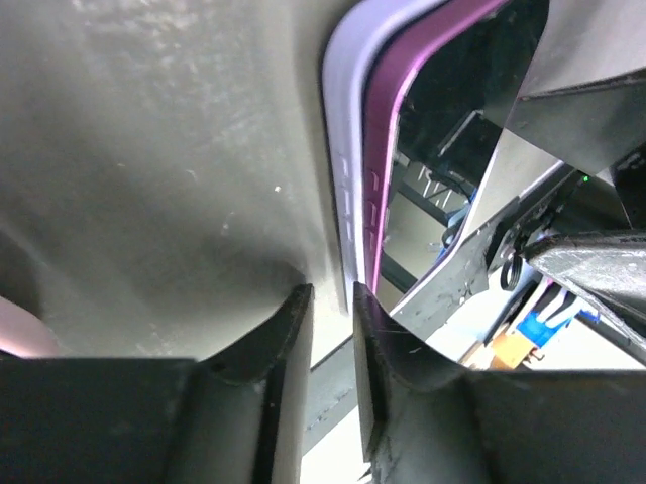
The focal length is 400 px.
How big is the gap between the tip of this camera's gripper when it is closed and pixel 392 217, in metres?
0.037

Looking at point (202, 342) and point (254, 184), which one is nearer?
point (254, 184)

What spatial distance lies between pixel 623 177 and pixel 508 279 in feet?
0.633

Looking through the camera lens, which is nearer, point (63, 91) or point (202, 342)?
point (63, 91)

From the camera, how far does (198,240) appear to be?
0.320 ft

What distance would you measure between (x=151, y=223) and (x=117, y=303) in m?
0.022

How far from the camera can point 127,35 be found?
61 millimetres

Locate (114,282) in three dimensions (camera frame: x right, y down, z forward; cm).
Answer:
(-4.8, 0.9, 8.8)

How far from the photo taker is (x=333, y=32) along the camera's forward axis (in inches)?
3.43

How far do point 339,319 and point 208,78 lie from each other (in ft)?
0.463

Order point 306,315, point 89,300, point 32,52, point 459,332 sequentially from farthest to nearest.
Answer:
point 459,332 → point 306,315 → point 89,300 → point 32,52

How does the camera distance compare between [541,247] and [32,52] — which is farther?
[541,247]

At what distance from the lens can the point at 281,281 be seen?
0.445 ft

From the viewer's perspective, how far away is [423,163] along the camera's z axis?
13.4 cm

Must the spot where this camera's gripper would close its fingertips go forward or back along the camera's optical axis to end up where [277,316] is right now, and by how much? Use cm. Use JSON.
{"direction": "back", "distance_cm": 4.0}

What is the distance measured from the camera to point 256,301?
0.133m

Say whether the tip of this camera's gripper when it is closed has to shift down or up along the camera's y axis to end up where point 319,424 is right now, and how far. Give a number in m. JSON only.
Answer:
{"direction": "down", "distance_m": 0.102}

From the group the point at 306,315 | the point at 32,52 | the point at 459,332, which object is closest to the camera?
the point at 32,52

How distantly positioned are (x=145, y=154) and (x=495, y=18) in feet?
0.323

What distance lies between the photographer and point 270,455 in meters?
0.062

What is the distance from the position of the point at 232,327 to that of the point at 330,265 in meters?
0.044

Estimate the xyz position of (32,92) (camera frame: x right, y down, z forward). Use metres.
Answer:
(-0.043, -0.022, 0.057)

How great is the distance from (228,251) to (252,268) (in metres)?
0.014

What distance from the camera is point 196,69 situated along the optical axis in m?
0.071

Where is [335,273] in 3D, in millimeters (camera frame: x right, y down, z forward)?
(3, 13, 161)

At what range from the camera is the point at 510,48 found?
126 mm

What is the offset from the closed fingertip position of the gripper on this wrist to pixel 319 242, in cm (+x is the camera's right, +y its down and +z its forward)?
(-0.4, -1.9, -1.2)
